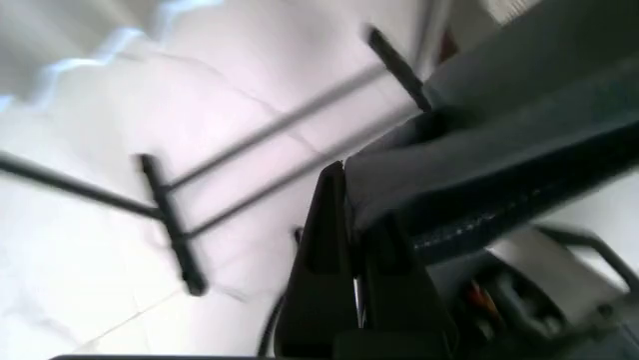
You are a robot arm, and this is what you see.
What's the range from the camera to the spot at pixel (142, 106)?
94.3 cm.
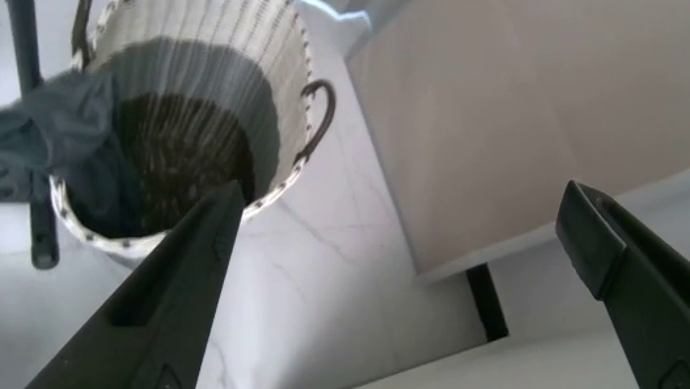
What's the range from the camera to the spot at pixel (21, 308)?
76.8 cm.
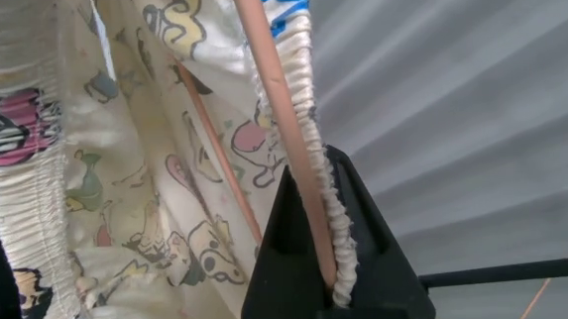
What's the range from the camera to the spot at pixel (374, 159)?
128.7 cm.
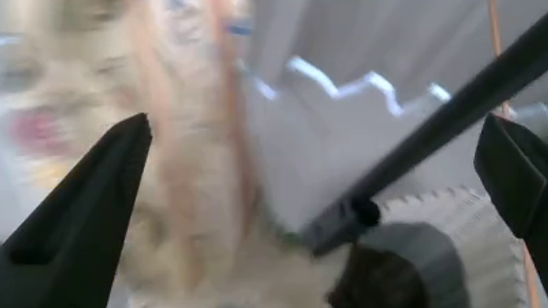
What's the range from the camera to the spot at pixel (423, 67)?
119.9 cm.
